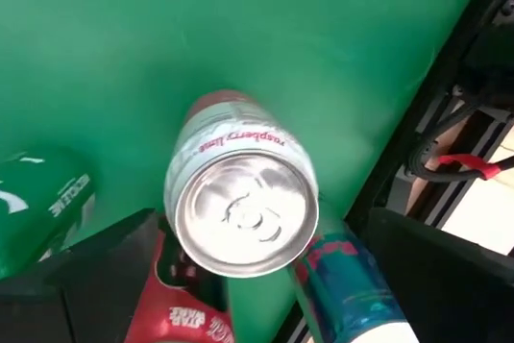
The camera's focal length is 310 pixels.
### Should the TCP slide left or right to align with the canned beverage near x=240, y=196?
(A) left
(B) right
(A) left

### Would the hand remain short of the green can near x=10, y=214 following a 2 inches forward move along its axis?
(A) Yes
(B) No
(B) No

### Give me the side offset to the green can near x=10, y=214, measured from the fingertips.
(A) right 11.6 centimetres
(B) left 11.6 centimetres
(B) left 11.6 centimetres

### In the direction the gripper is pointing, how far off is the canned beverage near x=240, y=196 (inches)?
0.3 inches

